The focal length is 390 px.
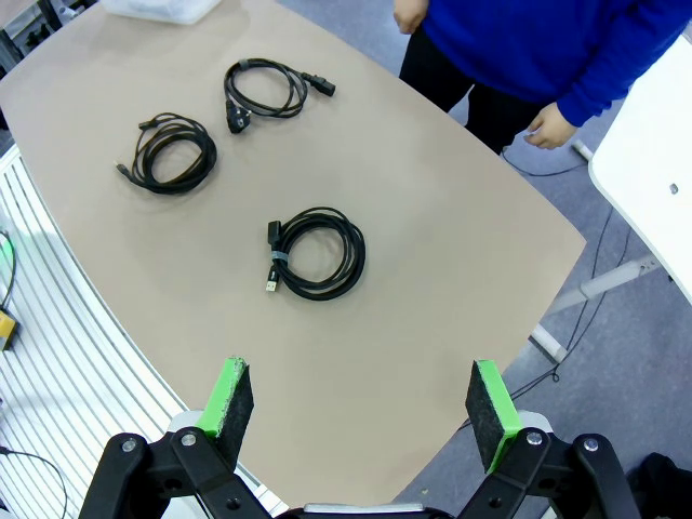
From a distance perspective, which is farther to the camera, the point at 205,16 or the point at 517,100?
the point at 517,100

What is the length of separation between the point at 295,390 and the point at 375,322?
0.448 ft

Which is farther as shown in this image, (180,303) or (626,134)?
(626,134)

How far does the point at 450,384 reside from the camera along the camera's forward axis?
493 millimetres

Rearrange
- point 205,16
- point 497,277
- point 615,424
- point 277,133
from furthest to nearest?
point 615,424 → point 205,16 → point 277,133 → point 497,277

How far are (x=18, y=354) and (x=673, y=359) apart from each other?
8.209ft

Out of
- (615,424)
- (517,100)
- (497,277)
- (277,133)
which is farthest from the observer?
(615,424)

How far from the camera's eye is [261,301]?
507 mm

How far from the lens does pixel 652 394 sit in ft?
4.585

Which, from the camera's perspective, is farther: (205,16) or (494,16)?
(205,16)

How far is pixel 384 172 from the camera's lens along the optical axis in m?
0.578

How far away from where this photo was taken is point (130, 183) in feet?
1.782

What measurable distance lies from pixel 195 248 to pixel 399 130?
1.199ft

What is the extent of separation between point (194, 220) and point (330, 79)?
0.335 metres

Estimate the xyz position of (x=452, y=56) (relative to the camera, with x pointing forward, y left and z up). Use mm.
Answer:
(709, -218, 437)

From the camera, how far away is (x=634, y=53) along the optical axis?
0.427m

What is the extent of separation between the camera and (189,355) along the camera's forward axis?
0.478 metres

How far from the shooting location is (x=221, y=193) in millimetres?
548

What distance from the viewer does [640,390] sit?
1399 mm

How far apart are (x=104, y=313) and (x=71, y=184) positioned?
0.239 m

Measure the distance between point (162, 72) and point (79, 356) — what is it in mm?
549

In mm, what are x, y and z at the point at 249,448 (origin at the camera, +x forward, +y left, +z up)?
(450, 124, -228)

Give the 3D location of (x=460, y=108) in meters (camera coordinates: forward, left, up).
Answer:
(1.753, -0.552, 0.779)
